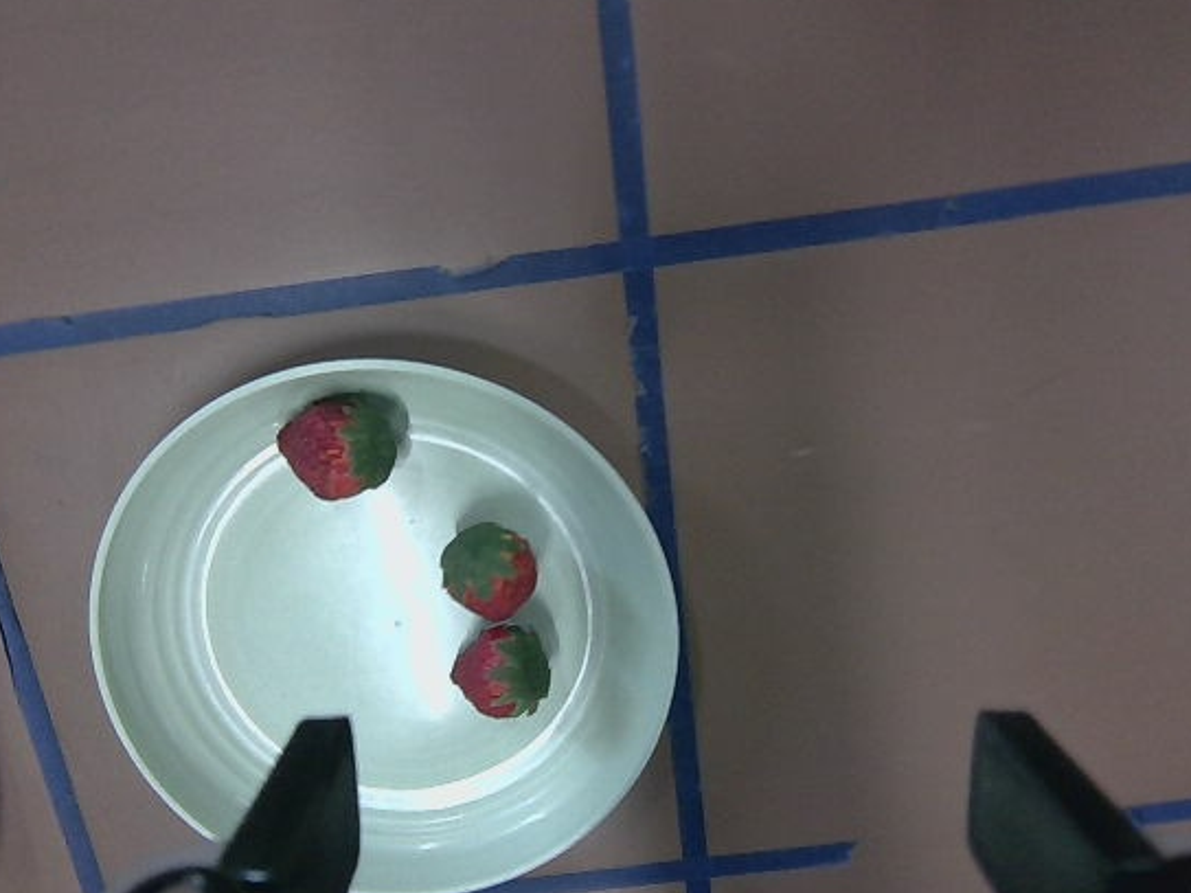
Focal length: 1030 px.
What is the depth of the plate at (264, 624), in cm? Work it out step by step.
Actual size ≈ 19.7 cm
Edges: (111, 517), (660, 732)
Apparent size = √((660 - 111)² + (732 - 517)²) = 590 px
Distance from the camera = focal length · actual size / apparent size = 1030 · 19.7 / 590 = 34.4 cm
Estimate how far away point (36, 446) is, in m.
0.345
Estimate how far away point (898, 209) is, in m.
0.322
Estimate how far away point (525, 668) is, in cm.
34.5
